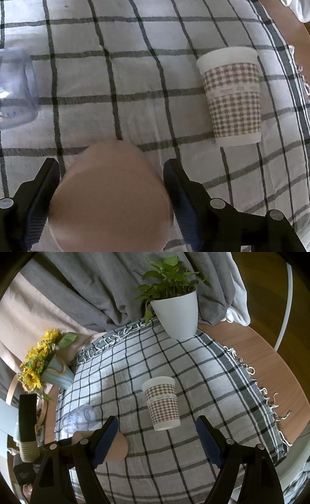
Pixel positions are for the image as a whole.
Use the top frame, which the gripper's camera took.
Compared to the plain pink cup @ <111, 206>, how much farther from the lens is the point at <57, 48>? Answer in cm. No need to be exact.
12 cm.

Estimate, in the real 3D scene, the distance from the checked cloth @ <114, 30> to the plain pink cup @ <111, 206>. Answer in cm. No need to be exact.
21 cm.

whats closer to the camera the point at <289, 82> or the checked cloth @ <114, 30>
The checked cloth @ <114, 30>.

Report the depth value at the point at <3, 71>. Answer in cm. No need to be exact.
12 cm.

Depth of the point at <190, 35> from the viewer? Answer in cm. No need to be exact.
26 cm.

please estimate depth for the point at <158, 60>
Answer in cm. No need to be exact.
24 cm.

